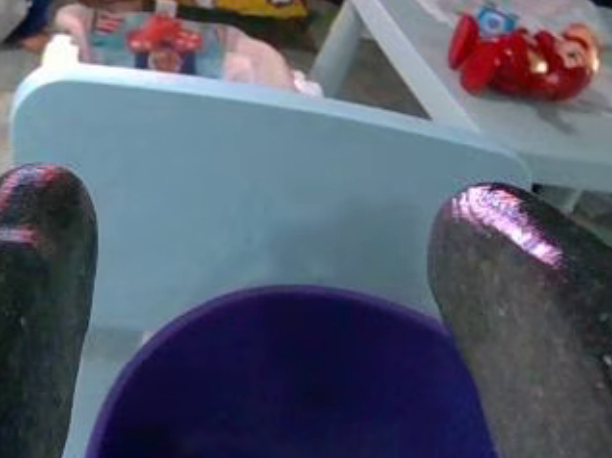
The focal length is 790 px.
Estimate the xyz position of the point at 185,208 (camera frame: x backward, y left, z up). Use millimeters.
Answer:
(-516, 80, 13)

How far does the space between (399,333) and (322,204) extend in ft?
0.387

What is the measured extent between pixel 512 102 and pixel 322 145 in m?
0.566

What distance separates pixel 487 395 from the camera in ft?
0.304

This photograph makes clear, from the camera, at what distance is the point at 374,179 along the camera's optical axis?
0.537 metres

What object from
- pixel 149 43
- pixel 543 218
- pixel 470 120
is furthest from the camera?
pixel 149 43

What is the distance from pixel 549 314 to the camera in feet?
0.260

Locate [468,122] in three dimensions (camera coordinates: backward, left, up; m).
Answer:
(-0.937, -0.189, 0.126)

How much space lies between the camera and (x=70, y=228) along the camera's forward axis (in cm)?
8.3

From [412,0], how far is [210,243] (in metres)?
0.772

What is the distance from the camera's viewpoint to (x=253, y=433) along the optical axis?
0.498m

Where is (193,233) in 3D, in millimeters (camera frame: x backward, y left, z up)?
(-527, 76, -3)

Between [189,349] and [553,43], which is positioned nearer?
[189,349]

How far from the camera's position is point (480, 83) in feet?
3.232

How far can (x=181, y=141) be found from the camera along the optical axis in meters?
0.489

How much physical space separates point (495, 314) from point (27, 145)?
42.7 centimetres

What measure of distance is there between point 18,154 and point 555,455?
1.459ft

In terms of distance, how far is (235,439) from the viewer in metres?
0.497

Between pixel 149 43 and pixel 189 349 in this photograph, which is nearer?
pixel 189 349

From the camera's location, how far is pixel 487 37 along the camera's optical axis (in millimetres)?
1049

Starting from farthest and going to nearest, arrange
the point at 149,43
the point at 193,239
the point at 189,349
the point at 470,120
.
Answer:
the point at 149,43 > the point at 470,120 > the point at 193,239 > the point at 189,349

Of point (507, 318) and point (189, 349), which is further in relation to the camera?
point (189, 349)

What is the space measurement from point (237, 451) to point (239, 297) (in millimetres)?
135
